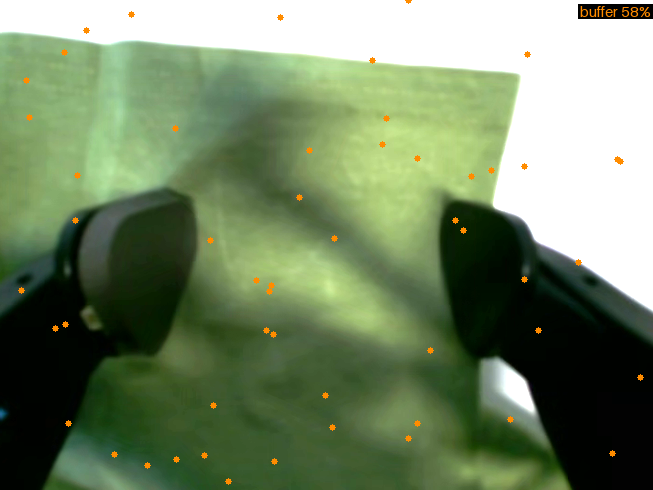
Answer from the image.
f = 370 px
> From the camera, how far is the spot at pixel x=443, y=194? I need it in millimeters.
98
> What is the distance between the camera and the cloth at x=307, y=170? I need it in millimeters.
96
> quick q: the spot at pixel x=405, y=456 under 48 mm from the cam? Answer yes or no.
no
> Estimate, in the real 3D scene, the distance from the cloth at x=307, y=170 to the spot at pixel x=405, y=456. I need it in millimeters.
84
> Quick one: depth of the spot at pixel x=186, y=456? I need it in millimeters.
104
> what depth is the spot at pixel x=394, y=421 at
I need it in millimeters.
104
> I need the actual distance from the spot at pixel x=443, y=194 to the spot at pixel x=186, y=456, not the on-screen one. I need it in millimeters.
102
